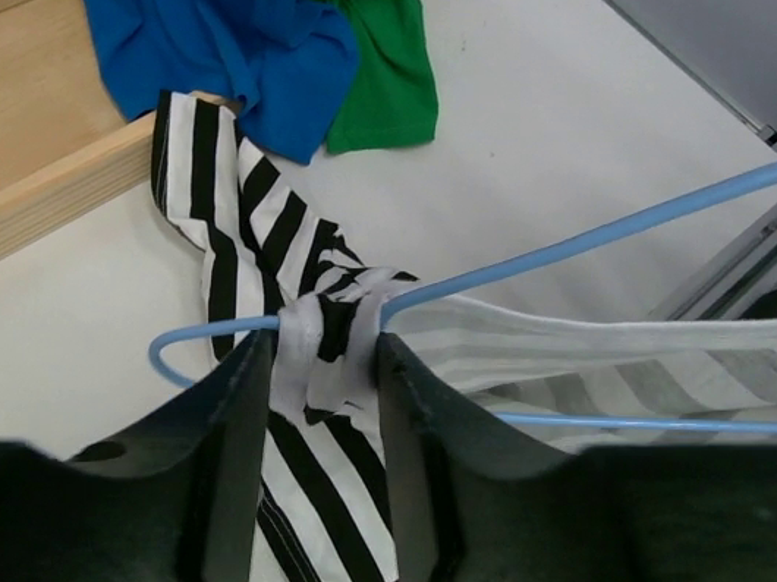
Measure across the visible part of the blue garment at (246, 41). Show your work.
True size ≈ 22.5 cm
Edges: (94, 41), (355, 41)
Apparent size = 355 - 94 = 261 px
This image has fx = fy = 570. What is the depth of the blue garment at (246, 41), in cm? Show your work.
Distance from the camera = focal length · true size / apparent size = 570 · 22.5 / 261 = 49.1 cm
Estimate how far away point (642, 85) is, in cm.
56.2
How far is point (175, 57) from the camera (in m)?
0.482
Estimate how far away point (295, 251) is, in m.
0.429
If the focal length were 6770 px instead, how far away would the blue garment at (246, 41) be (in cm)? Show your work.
Distance from the camera = focal length · true size / apparent size = 6770 · 22.5 / 261 = 583.6 cm
